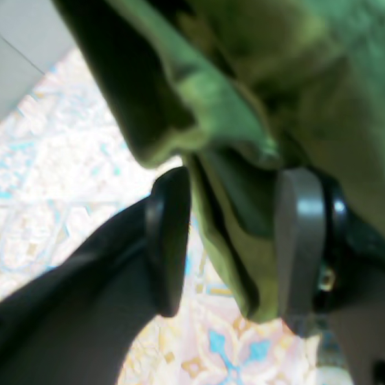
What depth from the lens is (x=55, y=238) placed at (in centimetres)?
39.1

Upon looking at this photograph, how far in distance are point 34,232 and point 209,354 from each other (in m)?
0.267

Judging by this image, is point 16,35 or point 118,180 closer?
point 118,180

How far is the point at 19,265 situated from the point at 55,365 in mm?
376

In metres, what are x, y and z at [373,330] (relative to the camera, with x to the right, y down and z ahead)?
(0.039, 0.030, 0.069)

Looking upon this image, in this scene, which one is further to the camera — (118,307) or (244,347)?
(244,347)

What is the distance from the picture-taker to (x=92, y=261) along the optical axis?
7.8cm

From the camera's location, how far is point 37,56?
586 millimetres

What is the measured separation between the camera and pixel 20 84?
0.598m

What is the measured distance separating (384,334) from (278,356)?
165 millimetres

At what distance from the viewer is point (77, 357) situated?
0.069 metres

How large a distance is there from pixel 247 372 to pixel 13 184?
1.335ft

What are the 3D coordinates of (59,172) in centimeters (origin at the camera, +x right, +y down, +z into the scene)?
(-15.7, -2.3, 45.4)

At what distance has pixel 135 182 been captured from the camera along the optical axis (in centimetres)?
36.7

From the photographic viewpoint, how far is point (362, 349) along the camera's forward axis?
7.4cm

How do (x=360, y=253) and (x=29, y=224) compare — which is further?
(x=29, y=224)

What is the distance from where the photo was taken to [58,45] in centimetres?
58.9

